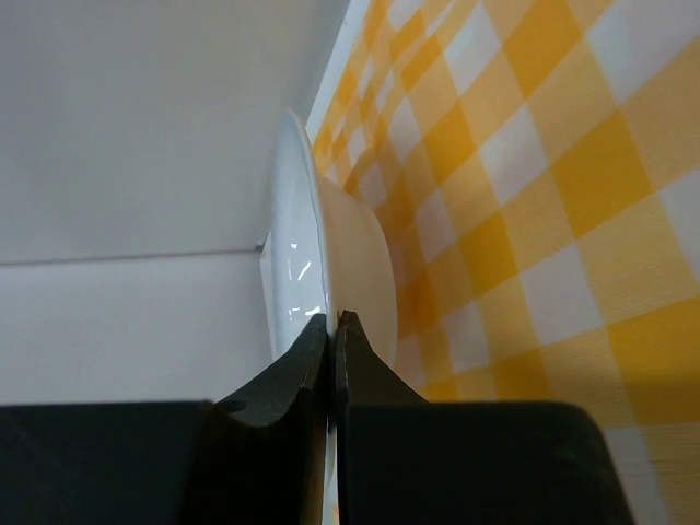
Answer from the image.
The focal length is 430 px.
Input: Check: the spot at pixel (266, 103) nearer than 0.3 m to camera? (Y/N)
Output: N
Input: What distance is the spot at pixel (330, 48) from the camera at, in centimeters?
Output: 34.1
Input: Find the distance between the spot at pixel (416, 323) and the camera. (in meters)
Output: 0.202
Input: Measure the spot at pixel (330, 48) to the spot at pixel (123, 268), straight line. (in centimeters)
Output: 59.1
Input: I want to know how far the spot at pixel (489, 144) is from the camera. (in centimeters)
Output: 14.9
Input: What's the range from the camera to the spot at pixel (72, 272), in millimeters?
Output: 724
